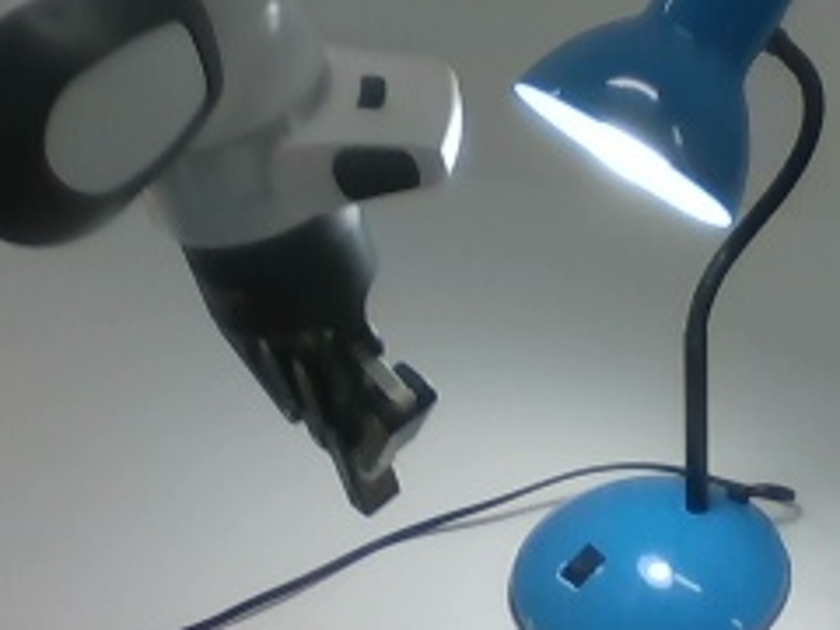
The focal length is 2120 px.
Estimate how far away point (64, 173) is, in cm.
70.6
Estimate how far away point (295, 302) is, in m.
0.844
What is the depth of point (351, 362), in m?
0.864
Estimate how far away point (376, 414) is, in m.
0.866
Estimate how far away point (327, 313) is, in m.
0.853
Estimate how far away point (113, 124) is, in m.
0.714
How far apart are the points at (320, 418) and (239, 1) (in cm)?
21.3
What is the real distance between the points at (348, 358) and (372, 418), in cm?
2.7
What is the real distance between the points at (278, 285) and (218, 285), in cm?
2.5
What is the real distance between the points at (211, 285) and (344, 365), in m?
0.064
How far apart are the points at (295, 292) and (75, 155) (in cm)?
15.5
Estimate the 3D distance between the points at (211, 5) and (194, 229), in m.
0.100
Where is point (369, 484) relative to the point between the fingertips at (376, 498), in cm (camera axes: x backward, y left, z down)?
2.4, 0.2, -0.9
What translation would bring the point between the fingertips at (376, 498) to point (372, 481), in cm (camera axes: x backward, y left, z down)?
2.5, 0.0, -1.0
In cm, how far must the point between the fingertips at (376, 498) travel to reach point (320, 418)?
7.4
